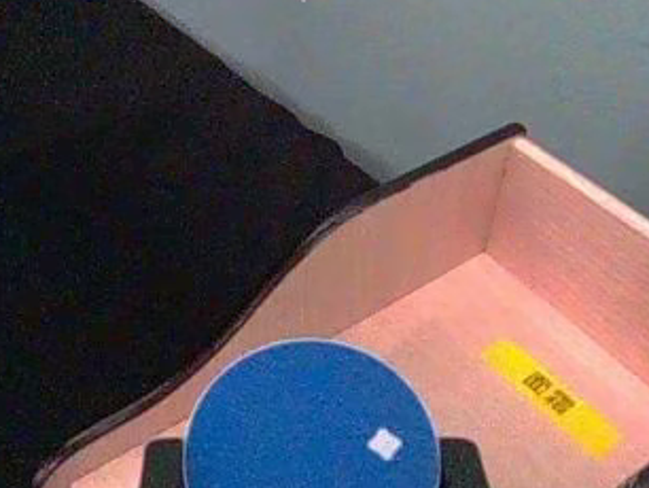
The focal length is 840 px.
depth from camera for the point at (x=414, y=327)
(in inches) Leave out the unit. 11.6
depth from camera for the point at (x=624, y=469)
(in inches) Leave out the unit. 10.2
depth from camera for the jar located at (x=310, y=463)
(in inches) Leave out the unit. 6.0
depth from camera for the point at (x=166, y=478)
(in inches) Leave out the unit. 5.9
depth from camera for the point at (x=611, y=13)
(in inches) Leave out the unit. 12.9
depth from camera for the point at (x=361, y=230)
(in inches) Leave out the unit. 10.3
